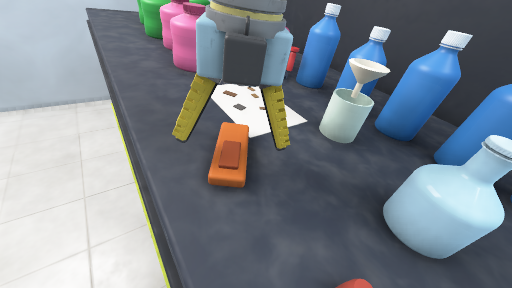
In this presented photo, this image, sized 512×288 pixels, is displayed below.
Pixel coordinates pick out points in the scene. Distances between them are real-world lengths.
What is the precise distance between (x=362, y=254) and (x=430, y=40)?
2.006ft

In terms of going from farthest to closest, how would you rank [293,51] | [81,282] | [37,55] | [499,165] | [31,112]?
[31,112] → [37,55] → [81,282] → [293,51] → [499,165]

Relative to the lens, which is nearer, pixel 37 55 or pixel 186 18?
pixel 186 18

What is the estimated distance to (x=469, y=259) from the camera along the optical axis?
22.7 centimetres

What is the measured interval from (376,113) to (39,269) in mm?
1307

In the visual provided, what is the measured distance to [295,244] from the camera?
0.688ft

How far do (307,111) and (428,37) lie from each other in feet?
1.34

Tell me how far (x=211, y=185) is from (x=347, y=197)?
178 mm

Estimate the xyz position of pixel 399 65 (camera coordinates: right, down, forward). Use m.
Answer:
(0.425, -0.232, 0.605)

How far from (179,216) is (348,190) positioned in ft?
0.71

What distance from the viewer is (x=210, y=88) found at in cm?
20.3

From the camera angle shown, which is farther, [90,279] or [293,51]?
[90,279]

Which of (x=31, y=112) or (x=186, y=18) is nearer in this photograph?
(x=186, y=18)

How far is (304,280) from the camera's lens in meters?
0.18

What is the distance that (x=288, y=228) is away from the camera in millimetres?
222

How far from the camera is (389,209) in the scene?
24.3 cm

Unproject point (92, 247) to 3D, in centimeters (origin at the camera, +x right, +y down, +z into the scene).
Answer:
(-70.9, 44.9, 88.7)

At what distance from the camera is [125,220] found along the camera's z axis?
1.00m

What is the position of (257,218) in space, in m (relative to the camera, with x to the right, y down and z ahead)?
(0.002, 0.082, 0.226)

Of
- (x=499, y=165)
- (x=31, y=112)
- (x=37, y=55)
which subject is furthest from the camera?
(x=31, y=112)

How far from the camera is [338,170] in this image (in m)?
0.31

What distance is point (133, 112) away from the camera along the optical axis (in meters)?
0.34

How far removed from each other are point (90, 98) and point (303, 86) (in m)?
1.92
